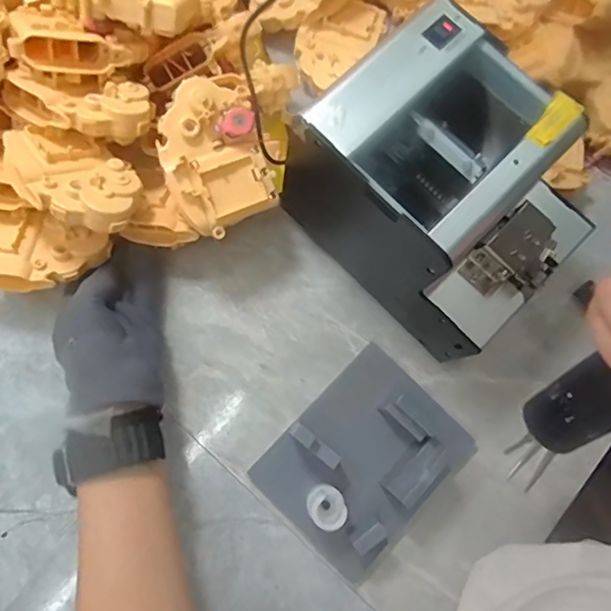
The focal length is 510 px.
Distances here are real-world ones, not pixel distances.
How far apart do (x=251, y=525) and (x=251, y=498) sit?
0.018 metres

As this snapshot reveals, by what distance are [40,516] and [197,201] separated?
25.5cm

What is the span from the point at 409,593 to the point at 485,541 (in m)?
0.068

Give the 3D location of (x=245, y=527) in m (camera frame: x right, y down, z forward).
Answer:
(-0.044, 0.163, 0.377)

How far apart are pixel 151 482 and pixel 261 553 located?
11.3 centimetres

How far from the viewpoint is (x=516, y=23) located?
414 mm

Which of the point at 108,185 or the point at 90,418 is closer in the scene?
the point at 90,418

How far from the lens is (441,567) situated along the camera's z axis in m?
0.387

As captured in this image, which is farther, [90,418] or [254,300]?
[254,300]

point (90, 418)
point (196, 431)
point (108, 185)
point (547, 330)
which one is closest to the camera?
point (90, 418)

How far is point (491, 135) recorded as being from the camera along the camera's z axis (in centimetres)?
35.3

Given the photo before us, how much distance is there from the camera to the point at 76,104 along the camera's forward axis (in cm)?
33.3

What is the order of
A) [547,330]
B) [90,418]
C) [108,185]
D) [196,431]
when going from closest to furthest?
[90,418] < [108,185] < [196,431] < [547,330]

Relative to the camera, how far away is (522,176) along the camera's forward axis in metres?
0.294

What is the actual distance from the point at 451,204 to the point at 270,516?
10.28 inches

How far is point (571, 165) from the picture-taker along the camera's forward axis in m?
0.422

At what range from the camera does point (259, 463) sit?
0.381 m

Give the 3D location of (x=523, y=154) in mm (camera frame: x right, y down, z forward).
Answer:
(123, -85, 293)

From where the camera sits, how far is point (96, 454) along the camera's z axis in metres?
0.296

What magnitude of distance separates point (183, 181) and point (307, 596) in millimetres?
306

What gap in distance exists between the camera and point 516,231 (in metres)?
0.335

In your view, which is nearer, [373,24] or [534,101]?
[534,101]

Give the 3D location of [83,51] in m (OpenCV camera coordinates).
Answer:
(-0.153, -0.175, 0.339)
